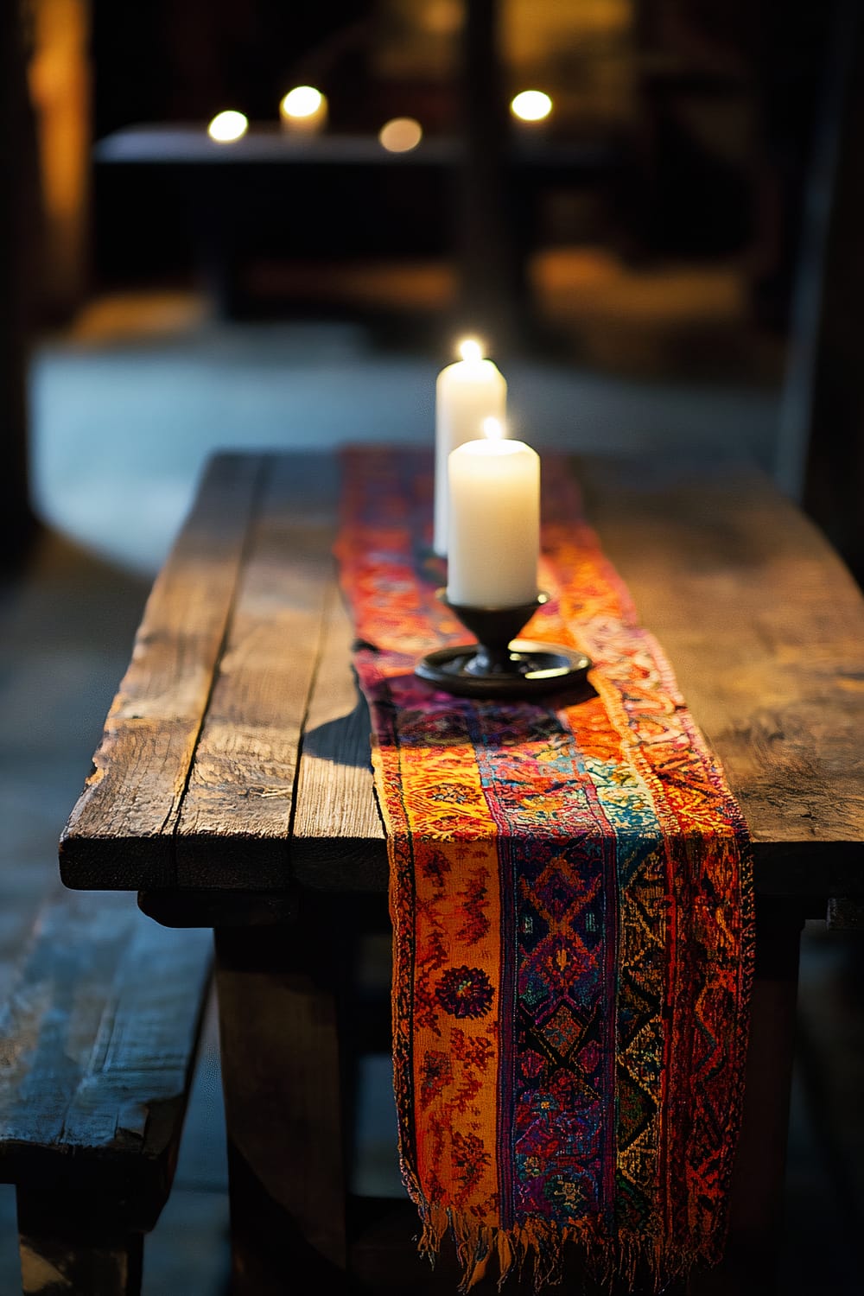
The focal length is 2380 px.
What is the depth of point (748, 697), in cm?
212.6
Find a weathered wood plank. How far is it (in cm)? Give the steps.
Location: (165, 696)
Edge pixels: (103, 886), (238, 455)
Span in the image = √((238 − 103)² + (886 − 455)²) = 452 px
Real span ≈ 40.1 cm
Distance from the camera = focal length × real span ÷ span in the image = 2380 × 40.1 ÷ 452 = 211.1 cm
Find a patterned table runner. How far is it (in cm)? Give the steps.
Location: (550, 917)
Edge pixels: (428, 456), (628, 1280)
Span in the image = √((628 − 428)² + (1280 − 456)²) = 848 px
Real span ≈ 68.3 cm
Distance from the camera = focal length × real span ÷ span in the image = 2380 × 68.3 ÷ 848 = 191.7 cm
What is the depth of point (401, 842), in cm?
184.7
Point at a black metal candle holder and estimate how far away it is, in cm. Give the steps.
Location: (501, 656)
Edge pixels: (427, 653), (589, 663)
Span in the image = √((589 − 427)² + (663 − 653)²) = 162 px
Real span ≈ 14.6 cm
Distance from the camera = focal length × real span ÷ span in the image = 2380 × 14.6 ÷ 162 = 214.5 cm
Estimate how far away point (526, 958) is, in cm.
188.8
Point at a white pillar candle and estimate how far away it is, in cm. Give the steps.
Location: (462, 415)
Edge pixels: (436, 552), (478, 345)
Span in the image = √((478 − 436)² + (552 − 345)²) = 211 px
Real span ≈ 20.9 cm
Distance from the camera = focal length × real span ÷ span in the image = 2380 × 20.9 ÷ 211 = 235.7 cm
